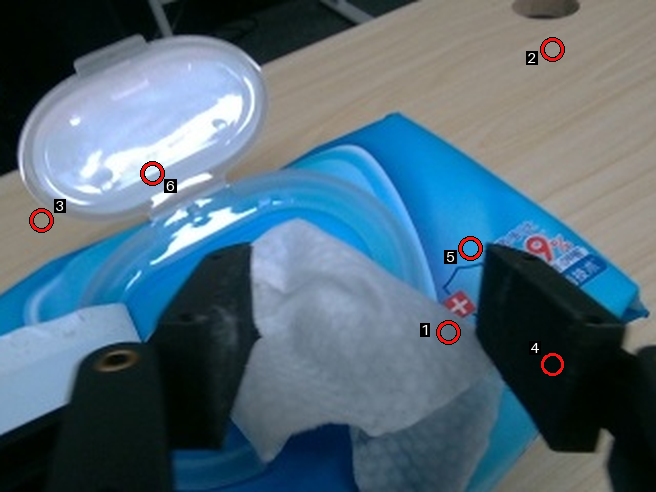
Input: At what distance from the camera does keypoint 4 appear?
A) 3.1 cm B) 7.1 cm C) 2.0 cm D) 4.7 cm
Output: B) 7.1 cm
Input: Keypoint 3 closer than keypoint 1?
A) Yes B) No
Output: B) No
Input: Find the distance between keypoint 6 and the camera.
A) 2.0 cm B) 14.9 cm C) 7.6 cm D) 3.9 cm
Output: B) 14.9 cm
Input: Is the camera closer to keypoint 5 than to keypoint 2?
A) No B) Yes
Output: B) Yes
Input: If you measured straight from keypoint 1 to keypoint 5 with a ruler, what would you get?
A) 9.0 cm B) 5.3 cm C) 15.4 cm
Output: B) 5.3 cm
